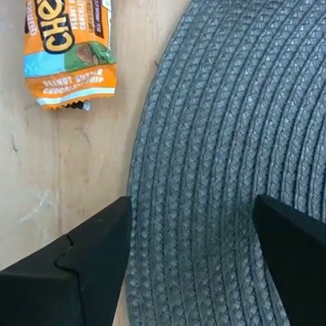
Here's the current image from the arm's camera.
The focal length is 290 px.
what is distance of the orange-ended bar @ x=66, y=54 to the camera
No need to be exact. approximately 11 centimeters
Say how far point x=175, y=300 is from the orange-ended bar @ x=66, y=54. No need to be exact. approximately 10 centimeters
depth of point x=85, y=267
No need to be exact. approximately 6 centimeters
Guess how far point x=296, y=171 is from the lens. No need to be exact. approximately 11 centimeters
Say how far point x=318, y=72 is from point x=301, y=155. No need to be exact. approximately 3 centimeters
depth from camera for point x=237, y=137
No need to be exact. approximately 12 centimeters
Guess how far point x=318, y=72 is from the lens. No need to be exact. approximately 11 centimeters
